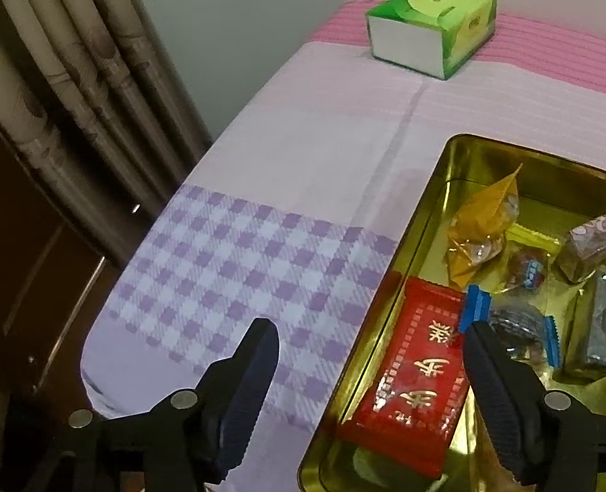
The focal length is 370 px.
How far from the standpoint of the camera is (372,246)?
252 mm

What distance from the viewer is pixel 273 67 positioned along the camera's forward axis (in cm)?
69.8

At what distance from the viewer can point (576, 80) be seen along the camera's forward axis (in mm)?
289

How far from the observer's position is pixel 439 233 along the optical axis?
0.239 meters

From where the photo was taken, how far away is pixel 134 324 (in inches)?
10.69

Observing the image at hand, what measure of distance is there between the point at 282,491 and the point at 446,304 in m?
0.150

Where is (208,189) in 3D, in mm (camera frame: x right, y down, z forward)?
(-85, -49, 325)

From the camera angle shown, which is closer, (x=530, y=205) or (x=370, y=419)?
(x=370, y=419)

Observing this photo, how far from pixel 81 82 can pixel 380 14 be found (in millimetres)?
659

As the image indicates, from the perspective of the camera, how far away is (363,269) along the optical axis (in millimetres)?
245

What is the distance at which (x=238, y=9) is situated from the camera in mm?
600

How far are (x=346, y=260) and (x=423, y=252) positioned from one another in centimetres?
5.2

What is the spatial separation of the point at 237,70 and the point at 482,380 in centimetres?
80.7

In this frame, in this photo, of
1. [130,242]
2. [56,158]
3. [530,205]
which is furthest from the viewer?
[130,242]

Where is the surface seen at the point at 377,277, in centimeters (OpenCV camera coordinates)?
(4.8, 2.1, 24.0)

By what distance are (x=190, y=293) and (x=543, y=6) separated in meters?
0.531

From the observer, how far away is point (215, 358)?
0.241 m

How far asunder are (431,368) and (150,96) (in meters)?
0.908

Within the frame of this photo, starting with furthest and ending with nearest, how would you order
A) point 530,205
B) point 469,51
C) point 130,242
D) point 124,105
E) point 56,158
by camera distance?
point 130,242 → point 124,105 → point 56,158 → point 469,51 → point 530,205

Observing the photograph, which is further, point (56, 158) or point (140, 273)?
point (56, 158)

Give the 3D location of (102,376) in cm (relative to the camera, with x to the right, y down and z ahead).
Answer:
(-16.4, 10.4, 25.6)

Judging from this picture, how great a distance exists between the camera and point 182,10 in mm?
655

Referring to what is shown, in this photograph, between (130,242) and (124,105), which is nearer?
(124,105)
